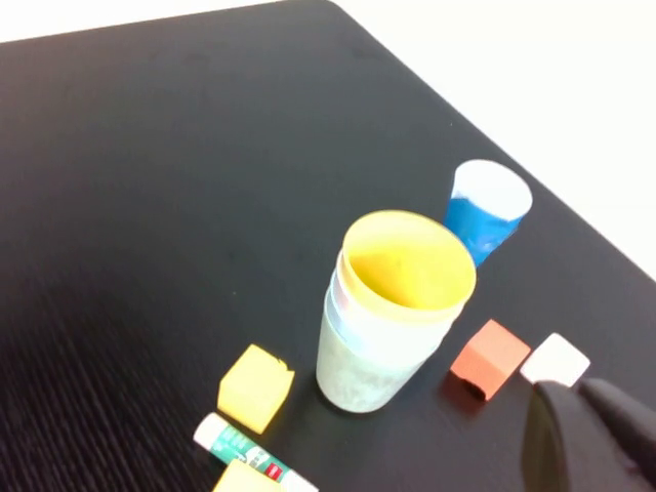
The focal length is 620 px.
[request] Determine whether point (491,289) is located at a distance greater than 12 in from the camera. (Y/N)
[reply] Y
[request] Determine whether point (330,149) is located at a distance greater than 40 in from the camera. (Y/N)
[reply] N
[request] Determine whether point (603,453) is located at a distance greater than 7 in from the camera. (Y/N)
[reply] N
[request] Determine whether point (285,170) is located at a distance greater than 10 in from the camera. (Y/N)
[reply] Y
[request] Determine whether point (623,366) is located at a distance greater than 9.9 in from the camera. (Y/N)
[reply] Y
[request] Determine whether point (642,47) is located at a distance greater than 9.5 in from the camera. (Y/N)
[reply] Y
